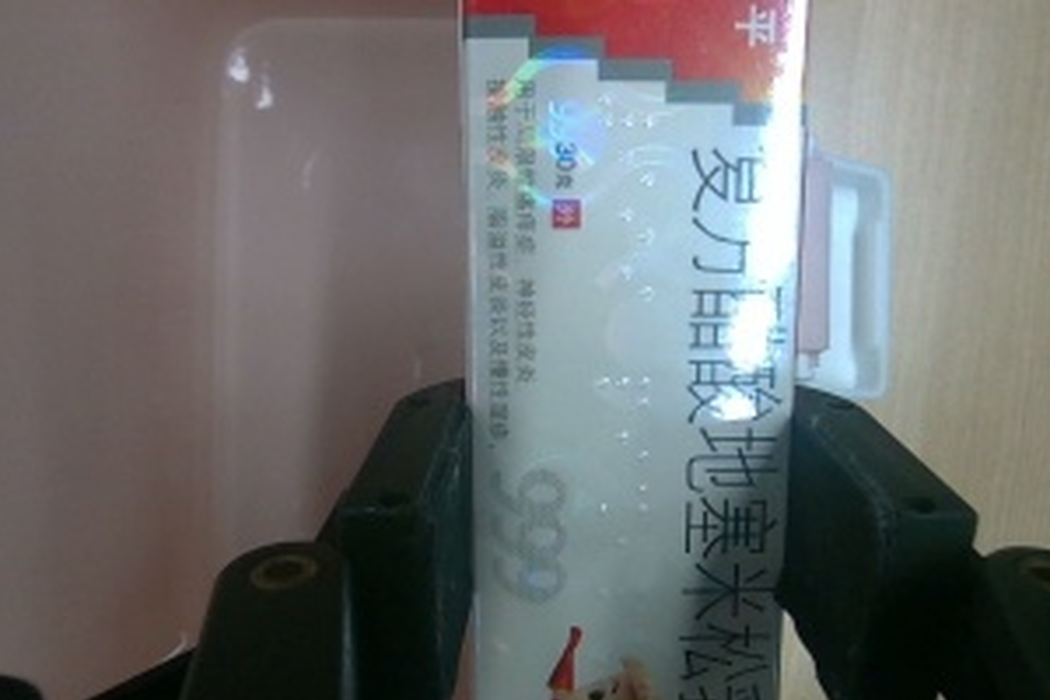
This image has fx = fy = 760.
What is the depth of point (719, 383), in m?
0.093
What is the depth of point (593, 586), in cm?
9.5
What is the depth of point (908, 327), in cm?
25.5
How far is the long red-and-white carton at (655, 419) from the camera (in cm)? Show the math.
Actual span ≈ 3.9 cm
Endpoints: (470, 419), (789, 419)
Span in pixels = 789 − 470 = 319 px
Depth = focal length × actual span ÷ span in pixels = 760 × 3.9 ÷ 319 = 9.3 cm
